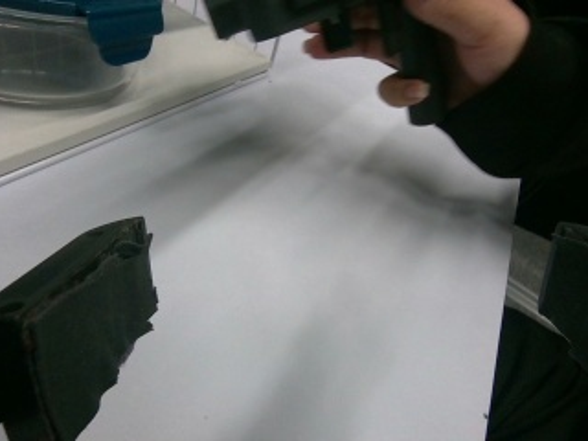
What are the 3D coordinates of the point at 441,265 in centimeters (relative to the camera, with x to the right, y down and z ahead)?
(10.2, 3.1, 27.1)

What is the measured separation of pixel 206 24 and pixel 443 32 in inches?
10.10

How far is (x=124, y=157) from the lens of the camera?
25.2 cm

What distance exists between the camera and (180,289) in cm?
19.8

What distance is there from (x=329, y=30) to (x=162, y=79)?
13.2 cm

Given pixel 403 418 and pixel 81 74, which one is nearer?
pixel 403 418

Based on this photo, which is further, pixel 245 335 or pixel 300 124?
pixel 300 124

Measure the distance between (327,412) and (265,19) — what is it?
0.168m

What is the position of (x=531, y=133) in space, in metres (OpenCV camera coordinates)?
(0.152, -0.056, 0.248)

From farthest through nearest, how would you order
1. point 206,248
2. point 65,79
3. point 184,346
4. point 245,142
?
point 245,142, point 65,79, point 206,248, point 184,346

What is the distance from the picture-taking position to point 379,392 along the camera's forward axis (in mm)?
189

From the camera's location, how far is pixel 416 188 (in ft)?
1.093

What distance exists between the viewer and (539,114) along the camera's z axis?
0.788 ft

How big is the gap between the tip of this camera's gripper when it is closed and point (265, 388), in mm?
94

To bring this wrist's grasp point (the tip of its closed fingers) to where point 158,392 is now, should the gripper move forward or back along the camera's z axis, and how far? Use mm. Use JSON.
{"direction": "forward", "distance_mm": 48}

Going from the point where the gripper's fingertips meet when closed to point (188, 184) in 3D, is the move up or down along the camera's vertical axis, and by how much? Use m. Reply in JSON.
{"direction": "up", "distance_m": 0.030}

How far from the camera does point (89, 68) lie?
0.254 meters

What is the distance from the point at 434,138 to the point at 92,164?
323 mm

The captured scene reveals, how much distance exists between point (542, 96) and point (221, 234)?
8.24 inches

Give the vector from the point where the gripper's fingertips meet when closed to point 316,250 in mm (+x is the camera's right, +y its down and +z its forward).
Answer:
(0, 11, 132)

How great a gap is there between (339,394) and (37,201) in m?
0.179

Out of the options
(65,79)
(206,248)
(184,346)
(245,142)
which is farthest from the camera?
(245,142)

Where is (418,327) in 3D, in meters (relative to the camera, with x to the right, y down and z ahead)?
(0.071, 0.062, 0.225)

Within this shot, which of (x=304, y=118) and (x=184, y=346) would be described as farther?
(x=304, y=118)

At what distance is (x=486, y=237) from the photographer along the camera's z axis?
0.311m

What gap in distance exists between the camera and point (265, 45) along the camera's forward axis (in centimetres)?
45.0

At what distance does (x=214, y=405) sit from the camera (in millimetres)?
164
